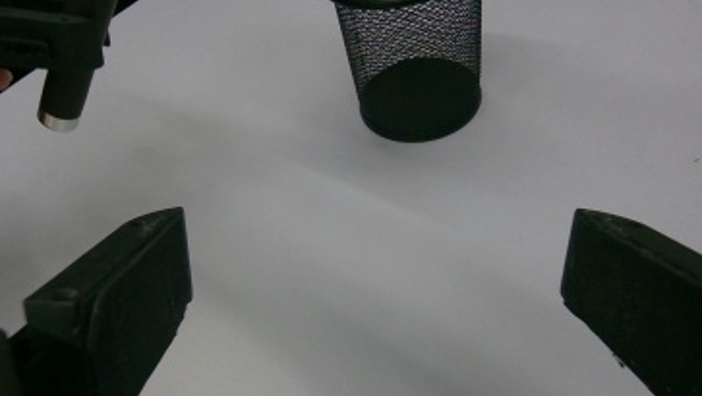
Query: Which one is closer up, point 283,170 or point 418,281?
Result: Closer: point 418,281
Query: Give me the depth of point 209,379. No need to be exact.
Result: Its depth is about 204 mm.
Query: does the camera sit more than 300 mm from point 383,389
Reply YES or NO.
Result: NO.
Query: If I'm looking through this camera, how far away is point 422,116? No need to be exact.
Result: I'd say 257 mm.
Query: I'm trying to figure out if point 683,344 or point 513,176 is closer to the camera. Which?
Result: Point 683,344, by the look of it.
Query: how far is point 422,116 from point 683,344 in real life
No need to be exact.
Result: I'd say 203 mm.
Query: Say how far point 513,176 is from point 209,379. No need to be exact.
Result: It comes to 195 mm.
